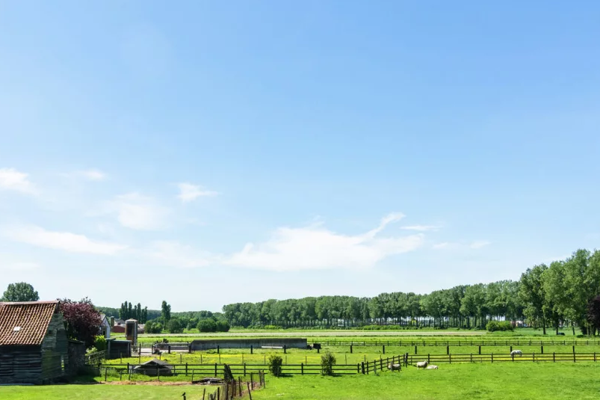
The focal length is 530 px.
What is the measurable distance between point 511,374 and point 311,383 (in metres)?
17.0

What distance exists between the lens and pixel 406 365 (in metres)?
49.3

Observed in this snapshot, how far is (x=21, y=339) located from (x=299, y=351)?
37.2 metres

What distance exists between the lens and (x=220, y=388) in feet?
103

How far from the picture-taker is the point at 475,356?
2260 inches

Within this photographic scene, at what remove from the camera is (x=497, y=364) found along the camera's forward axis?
161 ft

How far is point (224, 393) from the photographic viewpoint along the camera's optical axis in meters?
31.3

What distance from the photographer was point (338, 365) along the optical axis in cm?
4972

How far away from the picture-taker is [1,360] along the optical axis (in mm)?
40791

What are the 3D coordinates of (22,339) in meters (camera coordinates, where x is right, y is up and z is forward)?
(-22.33, -11.32, 41.24)

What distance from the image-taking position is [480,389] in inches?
1317

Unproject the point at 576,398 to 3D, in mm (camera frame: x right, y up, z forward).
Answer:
(15963, -11564, 29217)

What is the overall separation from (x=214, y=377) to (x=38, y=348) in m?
14.3

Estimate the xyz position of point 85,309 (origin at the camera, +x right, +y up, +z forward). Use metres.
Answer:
(-25.99, -13.45, 62.59)

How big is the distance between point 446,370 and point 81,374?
33544mm

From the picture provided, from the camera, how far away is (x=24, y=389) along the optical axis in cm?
3640
